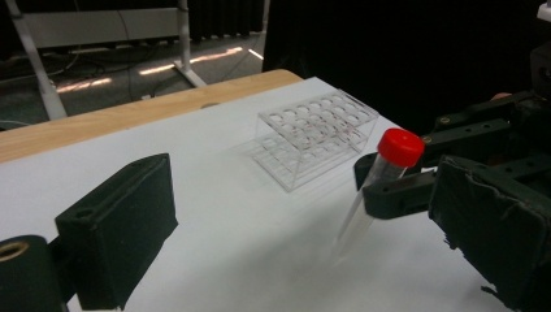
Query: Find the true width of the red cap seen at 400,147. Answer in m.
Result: 0.02 m
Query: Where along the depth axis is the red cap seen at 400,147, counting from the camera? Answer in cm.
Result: 14 cm
